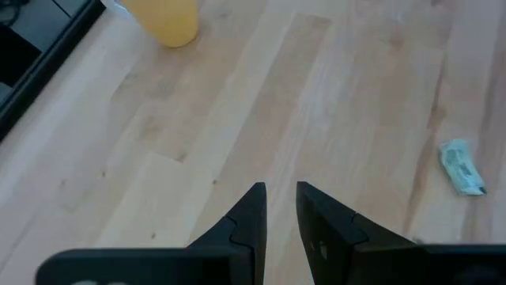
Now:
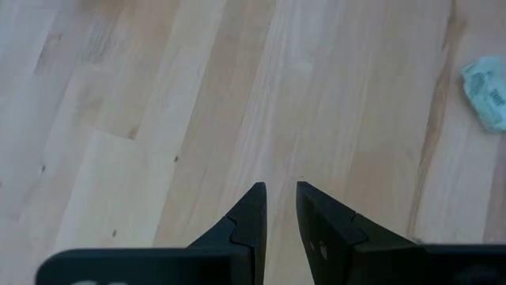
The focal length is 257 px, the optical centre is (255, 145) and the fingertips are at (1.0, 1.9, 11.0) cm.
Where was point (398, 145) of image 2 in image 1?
[390, 194]
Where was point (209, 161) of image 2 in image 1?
[241, 186]
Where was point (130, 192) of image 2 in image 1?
[172, 203]
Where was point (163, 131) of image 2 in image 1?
[207, 158]
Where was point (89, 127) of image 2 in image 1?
[147, 147]
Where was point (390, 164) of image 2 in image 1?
[384, 207]
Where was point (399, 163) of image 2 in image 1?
[390, 208]
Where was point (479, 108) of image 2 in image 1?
[451, 175]
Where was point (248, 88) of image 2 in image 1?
[280, 135]
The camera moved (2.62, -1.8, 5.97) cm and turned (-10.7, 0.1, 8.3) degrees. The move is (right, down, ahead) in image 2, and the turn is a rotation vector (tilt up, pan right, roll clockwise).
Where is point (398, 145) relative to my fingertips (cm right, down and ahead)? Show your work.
Same point in image 1: (390, 194)
Lens distortion: small
Without the rotation = (390, 194) rotated by (10.7, -0.1, -8.3) degrees = (390, 126)
Disparity in y = 126 - 145 = -19 px
Pixels from centre = 126 - 145 = -19 px
Depth = (focal length · move down - pixels from centre · move ahead) / disparity = (257 · (-1.8) - (-19) · 5.97) / (-19) = (-462.6 - (-113.43)) / (-19) = -349.17 / (-19) = 18.4 cm
Right of the camera = (x - centre x) · depth / focal length = (398 - 255) · 18.4 / 257 = 10.2 cm
Down from the camera = (y - centre y) · depth / focal length = (145 - 145) · 18.4 / 257 = 0.0 cm
Offset = (right, down, depth) - fingertips = (10.2, 0.0, 18.4) - (1.0, 1.9, 11.0) = (9.2, -1.9, 7.4) cm
Between the fingers? no
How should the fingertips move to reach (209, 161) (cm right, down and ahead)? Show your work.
Same point in image 1: (241, 186)
Lens distortion: small
Without the rotation = (241, 186) rotated by (10.7, -0.1, -8.3) degrees = (243, 139)
Disparity in x = 243 - 209 = 34 px
Pixels from centre = 243 - 255 = -12 px
Depth = (focal length · move right - pixels from centre · move ahead) / disparity = (257 · 2.62 - (-12) · 5.97) / 34 = (673.34 - (-71.64)) / 34 = 744.98 / 34 = 21.9 cm
Right of the camera = (x - centre x) · depth / focal length = (209 - 255) · 21.9 / 257 = -3.9 cm
Down from the camera = (y - centre y) · depth / focal length = (161 - 145) · 21.9 / 257 = 1.4 cm
Offset = (right, down, depth) - fingertips = (-3.9, 1.4, 21.9) - (1.0, 1.9, 11.0) = (-4.9, -0.5, 10.9) cm
Between the fingers? no
